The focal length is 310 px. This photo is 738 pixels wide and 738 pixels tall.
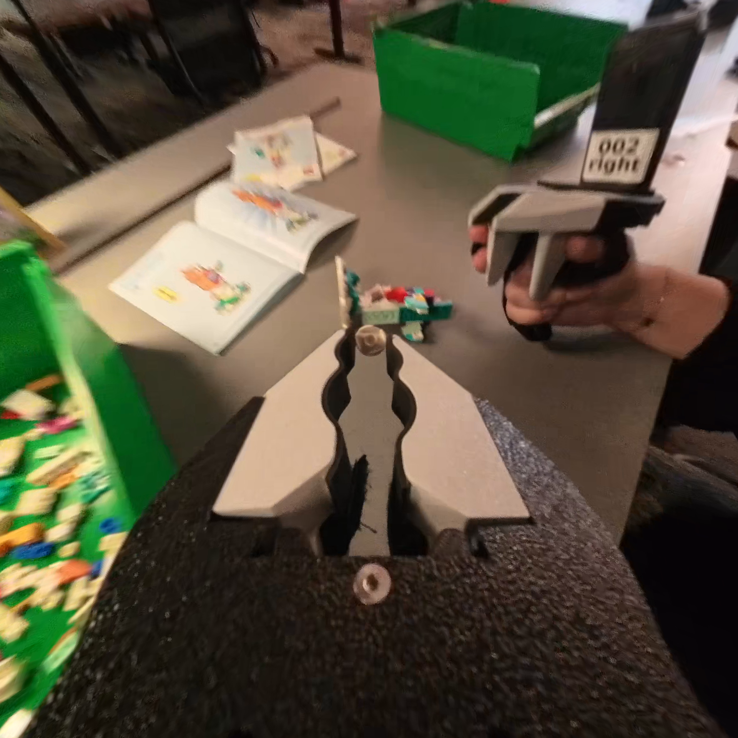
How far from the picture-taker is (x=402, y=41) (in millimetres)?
429

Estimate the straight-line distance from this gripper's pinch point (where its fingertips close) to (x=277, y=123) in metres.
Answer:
0.59

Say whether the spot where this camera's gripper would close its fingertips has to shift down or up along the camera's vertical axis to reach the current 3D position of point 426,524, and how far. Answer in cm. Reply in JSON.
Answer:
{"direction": "down", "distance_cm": 5.1}

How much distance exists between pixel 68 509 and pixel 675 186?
2.308 feet

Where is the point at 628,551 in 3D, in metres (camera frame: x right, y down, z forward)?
(0.229, 0.161, 0.273)

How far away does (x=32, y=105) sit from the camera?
5.369ft

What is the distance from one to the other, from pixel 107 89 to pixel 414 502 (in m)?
4.30

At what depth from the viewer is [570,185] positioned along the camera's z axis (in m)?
0.21

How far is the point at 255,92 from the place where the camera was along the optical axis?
2.37m

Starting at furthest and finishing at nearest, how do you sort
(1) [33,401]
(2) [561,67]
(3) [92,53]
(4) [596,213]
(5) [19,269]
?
(3) [92,53] > (2) [561,67] > (1) [33,401] > (5) [19,269] > (4) [596,213]

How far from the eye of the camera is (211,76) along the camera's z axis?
163.5 centimetres

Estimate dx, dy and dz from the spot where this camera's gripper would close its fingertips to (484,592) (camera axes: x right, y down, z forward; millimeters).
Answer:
(18, 50, -103)

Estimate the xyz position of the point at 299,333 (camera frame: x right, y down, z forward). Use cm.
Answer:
(-6.7, -3.5, 30.1)

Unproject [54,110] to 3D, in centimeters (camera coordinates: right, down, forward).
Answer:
(-250.6, -205.3, 246.3)

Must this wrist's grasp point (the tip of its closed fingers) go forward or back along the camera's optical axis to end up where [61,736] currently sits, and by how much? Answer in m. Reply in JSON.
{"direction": "back", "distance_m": 0.114}

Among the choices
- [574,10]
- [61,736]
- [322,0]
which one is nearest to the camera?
[61,736]

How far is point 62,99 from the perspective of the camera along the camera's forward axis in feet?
8.52

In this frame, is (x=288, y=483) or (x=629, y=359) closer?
(x=288, y=483)

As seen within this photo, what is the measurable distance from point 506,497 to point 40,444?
0.35 m

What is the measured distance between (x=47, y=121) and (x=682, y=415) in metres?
2.86

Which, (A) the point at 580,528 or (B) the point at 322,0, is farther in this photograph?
(B) the point at 322,0

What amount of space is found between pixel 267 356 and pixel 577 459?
0.877 ft

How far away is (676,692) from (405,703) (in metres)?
0.04

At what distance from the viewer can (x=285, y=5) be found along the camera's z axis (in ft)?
13.09

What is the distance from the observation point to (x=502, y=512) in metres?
0.06

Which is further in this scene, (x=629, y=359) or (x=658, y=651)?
(x=629, y=359)

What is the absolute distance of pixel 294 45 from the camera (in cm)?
311.7
